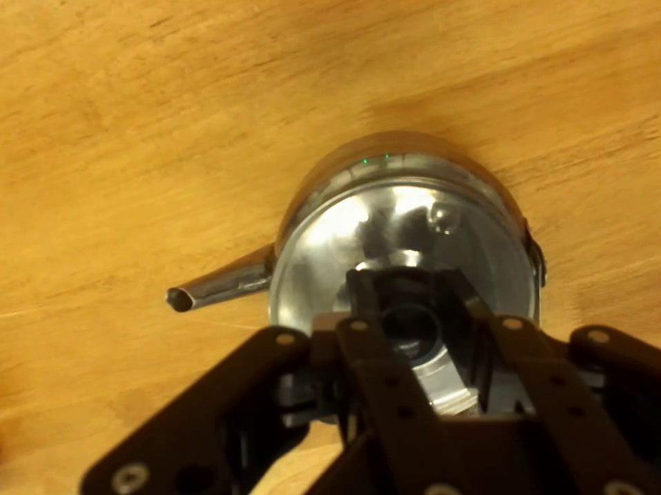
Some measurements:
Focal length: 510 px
Question: Range to the point at (202, 159)? [millimeters] Number only.
Answer: 268

Question: If I'm looking through this camera, how far away is the point at (303, 160)? [millimeters] Number only.
Answer: 264

Question: distance camera the point at (624, 353)
[millimeters] Number only.
Answer: 115

Question: Which lies at a shorter distance from the camera: the point at (480, 152) or the point at (111, 462)?
Answer: point at (111, 462)

Question: Is the separation between the point at (48, 349) and the camera under 700 mm? Answer yes or no.
Answer: Yes

Question: Using depth, how far is the point at (111, 462) from the point at (303, 160)? [millimeters] Number only.
Answer: 201

Question: What depth does the camera see the point at (600, 346) at? [millimeters] Number only.
Answer: 118

Question: Using depth, how far is the point at (48, 349) from the point at (624, 353)? [millimeters] Number only.
Answer: 324

